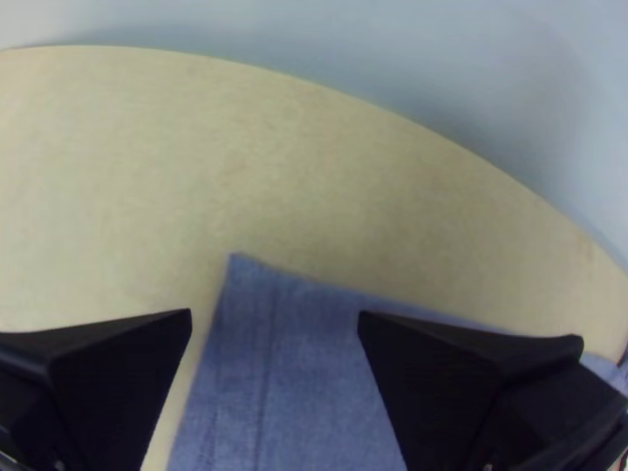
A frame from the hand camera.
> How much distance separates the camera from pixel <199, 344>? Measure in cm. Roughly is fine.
12 cm
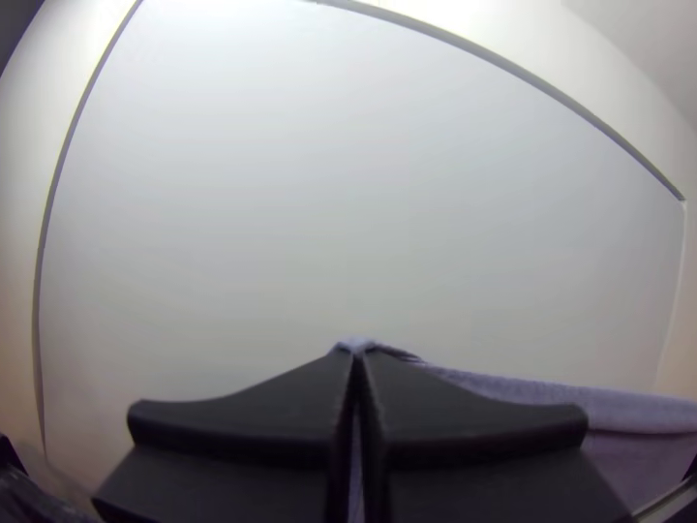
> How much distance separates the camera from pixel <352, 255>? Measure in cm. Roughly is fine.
48 cm
